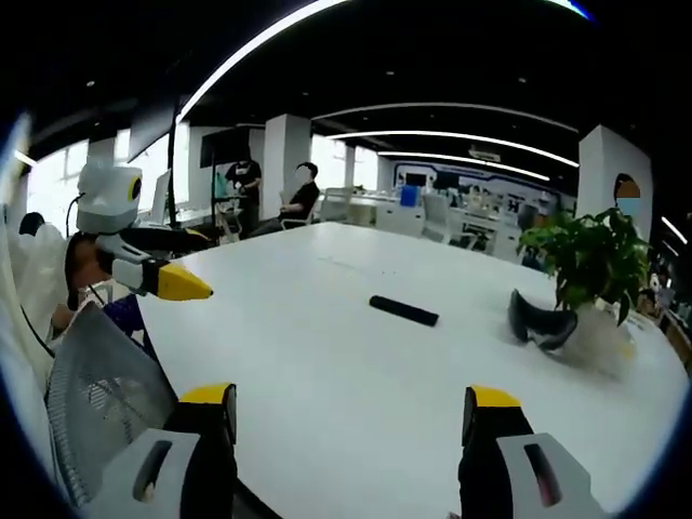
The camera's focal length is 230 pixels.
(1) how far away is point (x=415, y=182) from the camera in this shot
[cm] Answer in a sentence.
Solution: Looking through the camera, point (x=415, y=182) is about 507.5 cm away.
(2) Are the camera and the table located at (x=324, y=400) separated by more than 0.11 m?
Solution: yes
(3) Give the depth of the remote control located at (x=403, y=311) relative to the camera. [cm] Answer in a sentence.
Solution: From where the picture was taken, the remote control located at (x=403, y=311) is about 44.9 cm away.
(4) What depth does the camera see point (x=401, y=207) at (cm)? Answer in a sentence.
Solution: In camera coordinates, point (x=401, y=207) has a depth of 291.2 cm.
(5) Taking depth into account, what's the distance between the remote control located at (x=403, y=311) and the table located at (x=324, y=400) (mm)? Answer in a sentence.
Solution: Measured point to point, the remote control located at (x=403, y=311) and the table located at (x=324, y=400) are 256 mm apart.
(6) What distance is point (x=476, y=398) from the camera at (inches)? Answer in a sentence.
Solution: The z-distance from the camera to point (x=476, y=398) is 3.2 in.
